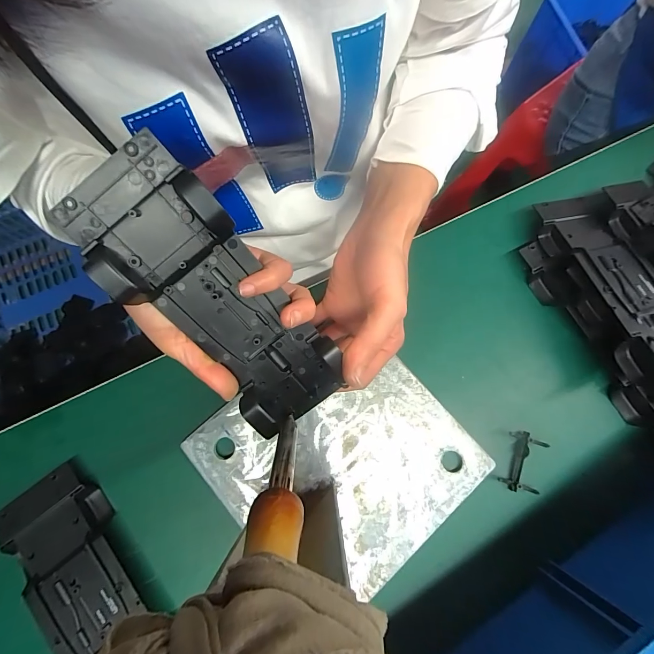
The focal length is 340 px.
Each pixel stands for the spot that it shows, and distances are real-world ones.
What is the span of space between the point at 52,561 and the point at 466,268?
1.450 ft

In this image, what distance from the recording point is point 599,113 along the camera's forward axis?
0.555 metres

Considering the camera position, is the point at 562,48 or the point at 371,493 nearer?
the point at 371,493

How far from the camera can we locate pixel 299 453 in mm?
295

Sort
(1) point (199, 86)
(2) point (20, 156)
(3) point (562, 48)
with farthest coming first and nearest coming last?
(3) point (562, 48)
(2) point (20, 156)
(1) point (199, 86)

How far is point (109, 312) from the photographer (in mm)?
1061

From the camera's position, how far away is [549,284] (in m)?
0.333

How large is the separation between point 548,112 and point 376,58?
0.754m

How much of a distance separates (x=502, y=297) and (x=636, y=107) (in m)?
0.454

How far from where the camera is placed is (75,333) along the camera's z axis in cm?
103.1

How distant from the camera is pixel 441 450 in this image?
0.987ft

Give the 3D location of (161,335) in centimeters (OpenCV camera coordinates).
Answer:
(-10.6, 0.6, 22.0)

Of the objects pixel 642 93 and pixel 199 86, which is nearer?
pixel 199 86

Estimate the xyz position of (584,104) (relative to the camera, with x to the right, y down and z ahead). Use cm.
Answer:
(43.4, -37.6, 57.7)

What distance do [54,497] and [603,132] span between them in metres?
0.859

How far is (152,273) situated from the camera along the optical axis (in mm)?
201

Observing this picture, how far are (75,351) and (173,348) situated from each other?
1.010 m

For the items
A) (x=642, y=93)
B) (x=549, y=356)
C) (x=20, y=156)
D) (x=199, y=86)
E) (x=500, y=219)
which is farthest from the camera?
(x=642, y=93)

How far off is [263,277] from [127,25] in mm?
129

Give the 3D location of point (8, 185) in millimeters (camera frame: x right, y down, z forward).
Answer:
(-229, -101, 245)

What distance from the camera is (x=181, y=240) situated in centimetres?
19.9

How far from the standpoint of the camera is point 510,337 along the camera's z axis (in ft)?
1.078

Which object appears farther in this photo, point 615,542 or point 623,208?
point 623,208
